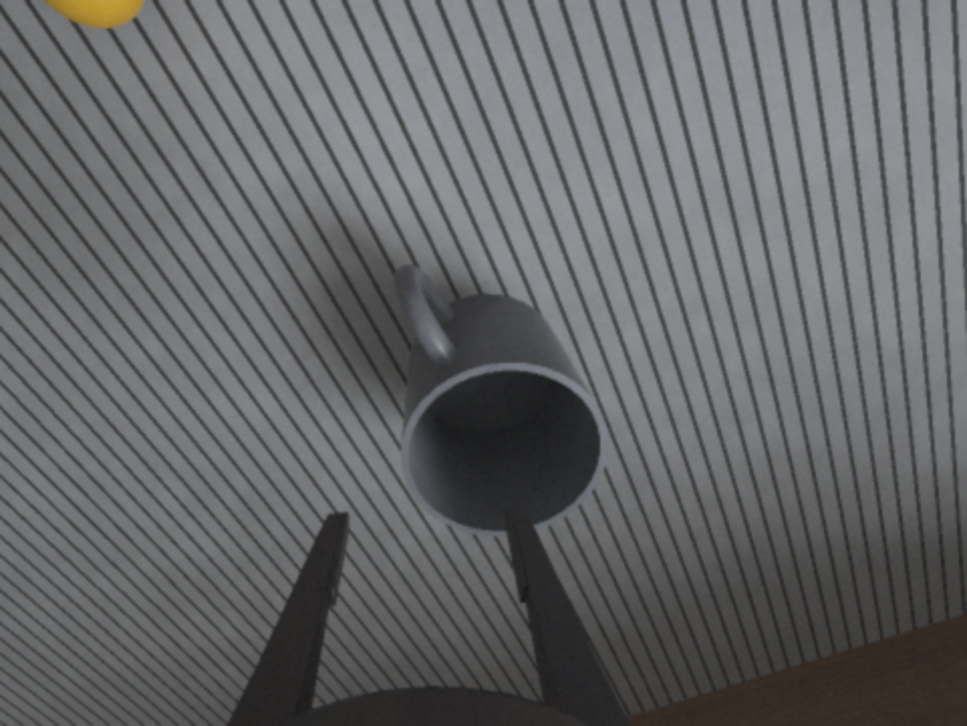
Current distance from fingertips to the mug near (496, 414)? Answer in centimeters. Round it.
14
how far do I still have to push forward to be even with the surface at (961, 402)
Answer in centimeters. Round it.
13
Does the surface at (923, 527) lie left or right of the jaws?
right
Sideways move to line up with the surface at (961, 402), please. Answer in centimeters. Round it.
right: 31
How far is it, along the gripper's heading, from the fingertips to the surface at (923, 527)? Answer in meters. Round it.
0.13
